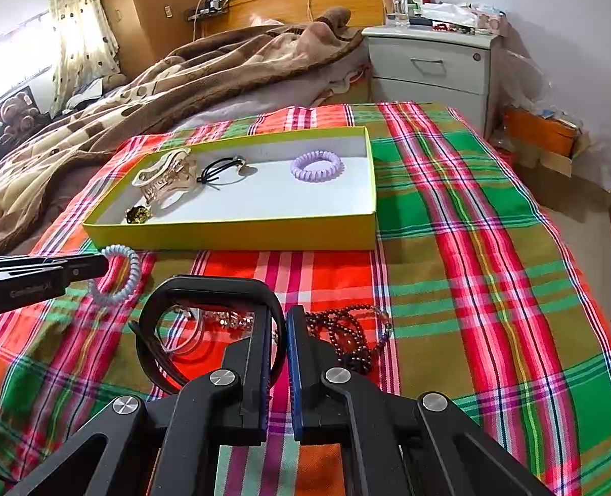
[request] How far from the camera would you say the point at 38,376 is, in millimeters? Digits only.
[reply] 165
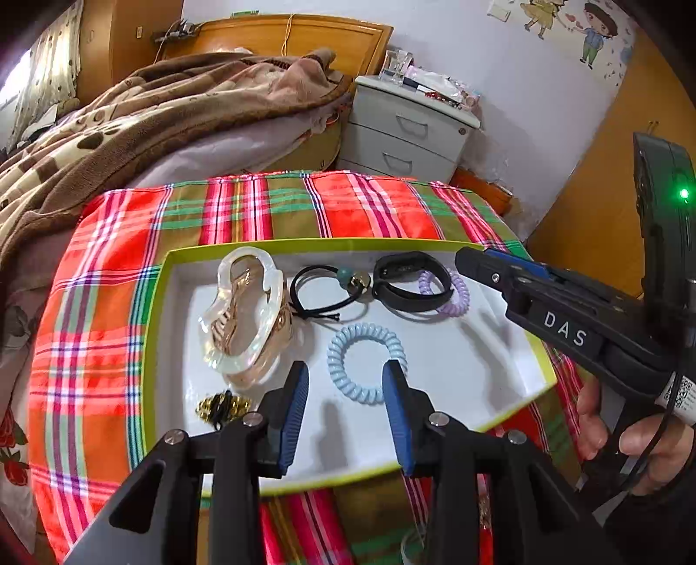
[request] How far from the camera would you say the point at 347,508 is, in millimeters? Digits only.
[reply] 119
